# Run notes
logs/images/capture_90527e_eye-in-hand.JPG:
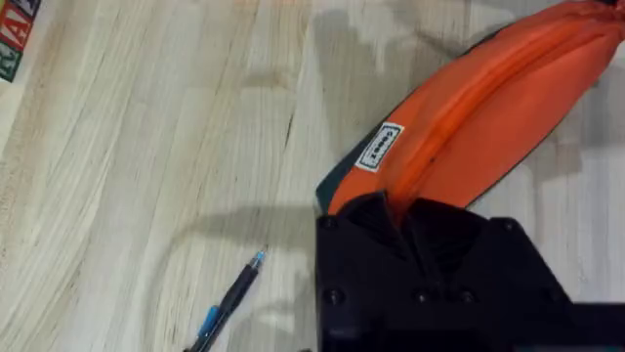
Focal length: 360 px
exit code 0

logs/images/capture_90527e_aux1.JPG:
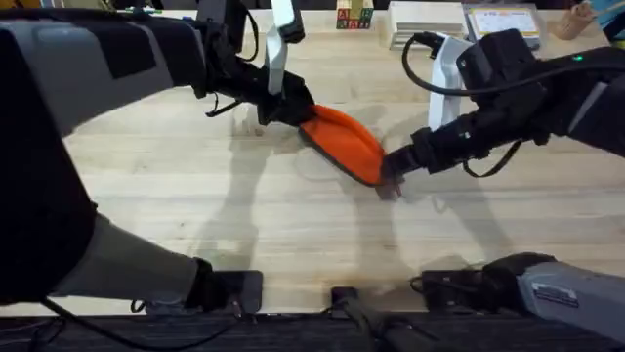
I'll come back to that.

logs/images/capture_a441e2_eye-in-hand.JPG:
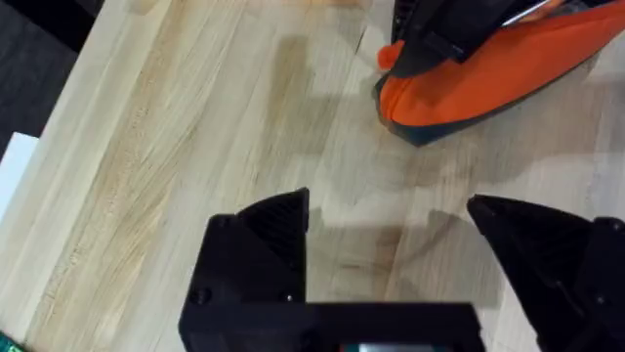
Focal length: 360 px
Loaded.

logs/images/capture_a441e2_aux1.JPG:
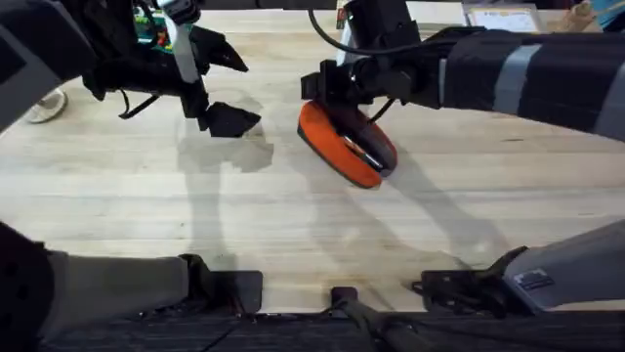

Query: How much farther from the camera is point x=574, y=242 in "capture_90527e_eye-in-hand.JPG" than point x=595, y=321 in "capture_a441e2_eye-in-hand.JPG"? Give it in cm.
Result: 14.6
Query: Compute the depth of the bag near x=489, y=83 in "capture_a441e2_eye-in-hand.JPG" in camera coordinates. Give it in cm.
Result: 27.0
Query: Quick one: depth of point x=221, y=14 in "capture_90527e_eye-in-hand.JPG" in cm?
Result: 31.5
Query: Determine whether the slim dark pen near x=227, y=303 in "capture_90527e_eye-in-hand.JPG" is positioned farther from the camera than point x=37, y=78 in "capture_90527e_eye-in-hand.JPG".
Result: nope
